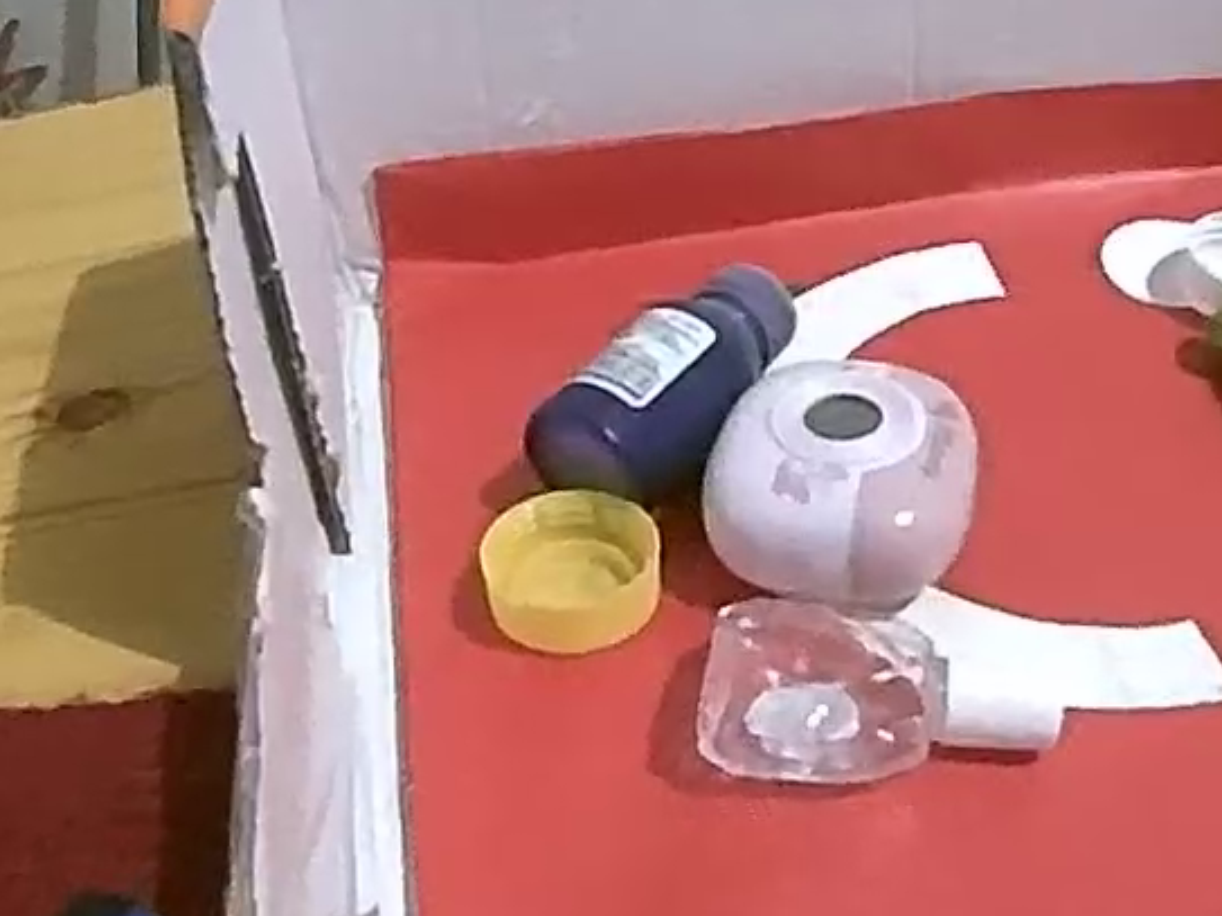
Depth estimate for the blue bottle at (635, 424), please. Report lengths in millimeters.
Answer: Approximately 236 mm
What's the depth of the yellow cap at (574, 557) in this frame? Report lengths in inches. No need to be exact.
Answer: Approximately 9 in
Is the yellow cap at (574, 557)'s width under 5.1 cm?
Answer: Yes
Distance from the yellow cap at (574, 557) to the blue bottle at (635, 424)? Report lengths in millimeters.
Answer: Approximately 25 mm
